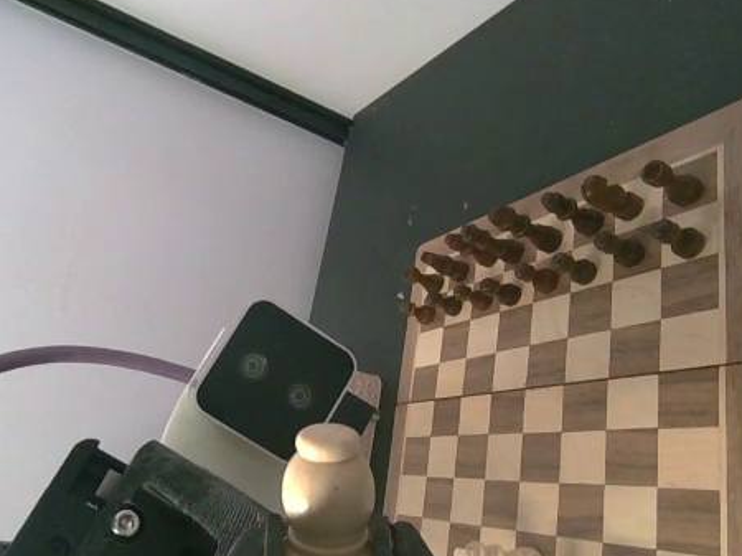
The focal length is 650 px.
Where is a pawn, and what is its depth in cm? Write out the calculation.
Pixel: (686, 241)
Endpoints: (653, 226), (701, 250)
Size in pixels = √((701 − 653)² + (250 − 226)²) = 54 px
Physical size ≈ 2.9 cm
Depth = focal length × physical size / size in pixels = 650 × 2.9 / 54 = 34.9 cm
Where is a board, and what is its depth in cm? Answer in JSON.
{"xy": [576, 423], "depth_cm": 36.9}
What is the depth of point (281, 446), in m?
0.199
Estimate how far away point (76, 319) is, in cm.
74.7
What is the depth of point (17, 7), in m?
0.746
